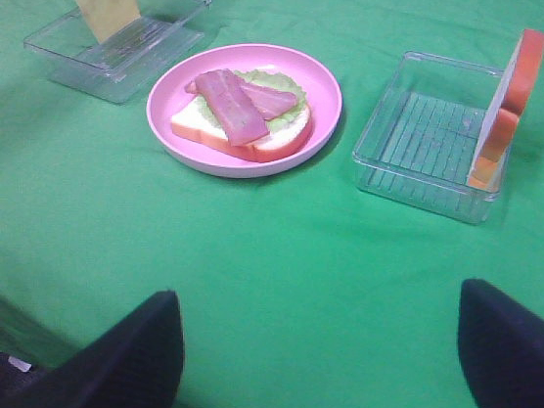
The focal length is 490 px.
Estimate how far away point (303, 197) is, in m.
0.469
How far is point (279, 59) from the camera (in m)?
0.592
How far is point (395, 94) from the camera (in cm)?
57.0
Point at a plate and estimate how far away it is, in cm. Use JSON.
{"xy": [168, 97], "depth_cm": 54.0}
